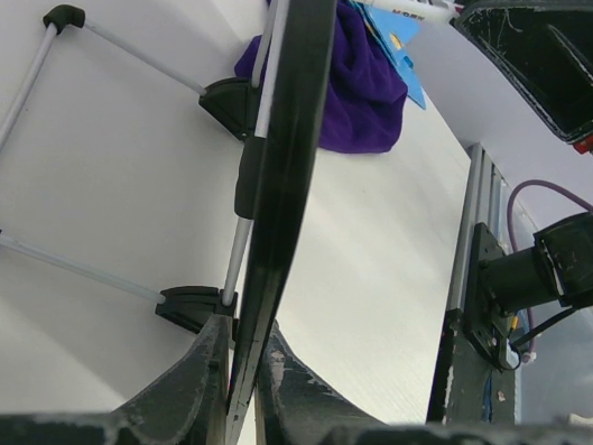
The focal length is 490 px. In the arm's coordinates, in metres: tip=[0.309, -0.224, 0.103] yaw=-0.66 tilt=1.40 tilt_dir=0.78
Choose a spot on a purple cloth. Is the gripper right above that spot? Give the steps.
Purple cloth: at (362, 123)
Where the gripper would land: (103, 387)
Gap right in the image ≈ 0.220 m
Gap up in the image ≈ 0.282 m
Image right, in the arm's axes = (cos(yaw), sin(yaw)) = (cos(-0.66), sin(-0.66)) = (0.790, -0.613)
Image up, in the arm's axes = (-sin(yaw), cos(yaw)) = (0.613, 0.790)
Move = gap right × image right + gap up × image up = 0.220 × (0.790, -0.613) + 0.282 × (0.613, 0.790) = (0.347, 0.088) m
Goal = tip + move = (0.309, -0.224) + (0.347, 0.088) = (0.656, -0.136) m
Length of the move = √(0.347² + 0.088²) = 0.358 m
Lined up (within 0.02 m)? 0.358 ≥ 0.02, so no
